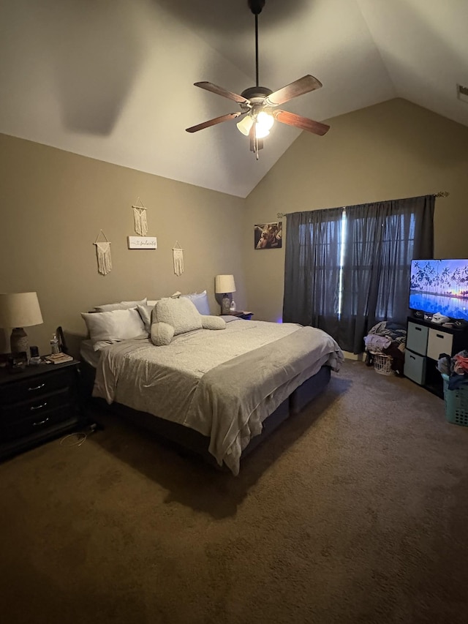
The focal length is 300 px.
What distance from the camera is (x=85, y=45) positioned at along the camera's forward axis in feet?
7.36

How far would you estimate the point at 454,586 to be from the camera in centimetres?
133

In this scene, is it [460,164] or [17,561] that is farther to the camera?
[460,164]

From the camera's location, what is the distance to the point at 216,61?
109 inches

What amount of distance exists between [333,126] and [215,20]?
247 centimetres

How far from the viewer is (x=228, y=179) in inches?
183

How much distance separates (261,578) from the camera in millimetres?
1388

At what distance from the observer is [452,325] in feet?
9.89

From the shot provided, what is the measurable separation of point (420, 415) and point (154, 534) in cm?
249

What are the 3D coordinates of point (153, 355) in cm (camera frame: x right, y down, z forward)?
(-67, 36, 245)

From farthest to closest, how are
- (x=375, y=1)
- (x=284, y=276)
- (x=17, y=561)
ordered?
(x=284, y=276), (x=375, y=1), (x=17, y=561)

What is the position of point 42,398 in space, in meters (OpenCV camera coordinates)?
(-1.56, 0.70, 2.41)

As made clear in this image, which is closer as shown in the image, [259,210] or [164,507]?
[164,507]

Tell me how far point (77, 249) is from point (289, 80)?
9.47 ft

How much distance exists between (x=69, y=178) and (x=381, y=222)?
3778 mm

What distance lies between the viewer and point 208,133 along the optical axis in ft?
12.0

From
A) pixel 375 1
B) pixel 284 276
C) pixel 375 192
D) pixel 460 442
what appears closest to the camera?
pixel 375 1

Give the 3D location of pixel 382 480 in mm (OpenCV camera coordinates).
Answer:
(992, 1126, 1981)

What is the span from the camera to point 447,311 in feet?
10.4

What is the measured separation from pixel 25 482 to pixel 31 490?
12cm

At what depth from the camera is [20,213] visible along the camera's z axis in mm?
2701

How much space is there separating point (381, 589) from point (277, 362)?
1337 mm
